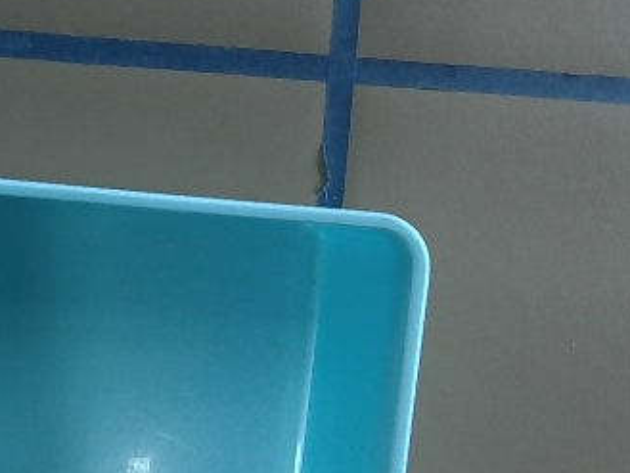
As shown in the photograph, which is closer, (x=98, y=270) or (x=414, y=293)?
(x=414, y=293)

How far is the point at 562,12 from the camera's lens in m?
0.35

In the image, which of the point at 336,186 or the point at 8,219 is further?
the point at 336,186

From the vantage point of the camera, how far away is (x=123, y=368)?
33.5 centimetres

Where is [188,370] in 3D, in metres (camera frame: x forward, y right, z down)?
(0.339, -0.049, 0.052)

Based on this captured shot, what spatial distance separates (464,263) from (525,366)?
4.9 centimetres

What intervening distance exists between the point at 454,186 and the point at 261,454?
130 millimetres

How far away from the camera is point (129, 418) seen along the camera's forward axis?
337mm

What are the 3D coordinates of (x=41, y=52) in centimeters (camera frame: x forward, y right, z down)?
(32.3, -10.2, -6.9)

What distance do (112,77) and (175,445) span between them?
0.470ft

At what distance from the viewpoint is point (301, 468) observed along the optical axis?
0.35 meters

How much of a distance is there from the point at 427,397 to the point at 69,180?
0.16 m

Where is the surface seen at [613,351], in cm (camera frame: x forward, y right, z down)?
(36.9, 12.0, 4.6)

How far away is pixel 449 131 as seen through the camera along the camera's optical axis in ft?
1.15

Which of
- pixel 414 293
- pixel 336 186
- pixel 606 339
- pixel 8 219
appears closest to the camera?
pixel 414 293

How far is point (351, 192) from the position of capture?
34.6 cm

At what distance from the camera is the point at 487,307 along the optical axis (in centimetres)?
35.9

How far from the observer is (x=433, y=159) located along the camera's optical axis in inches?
13.78

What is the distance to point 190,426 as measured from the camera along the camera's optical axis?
34.1 centimetres

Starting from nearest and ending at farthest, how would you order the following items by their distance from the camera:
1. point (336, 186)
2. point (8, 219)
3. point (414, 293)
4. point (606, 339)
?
point (414, 293), point (8, 219), point (336, 186), point (606, 339)

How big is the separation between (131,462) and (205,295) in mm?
71

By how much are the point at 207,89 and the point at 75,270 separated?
0.09 m
